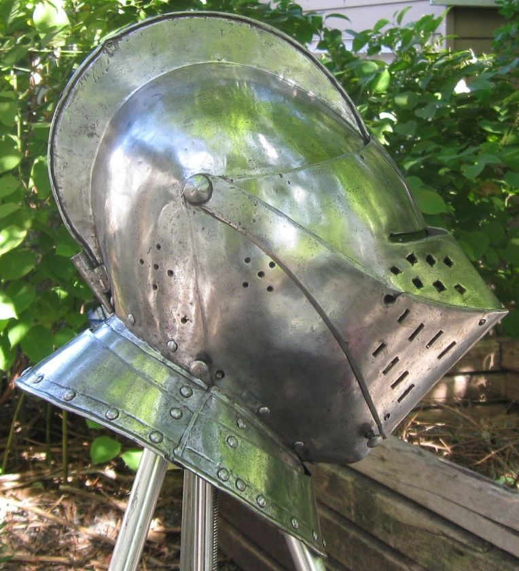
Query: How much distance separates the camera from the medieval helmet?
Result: 0.732 m.
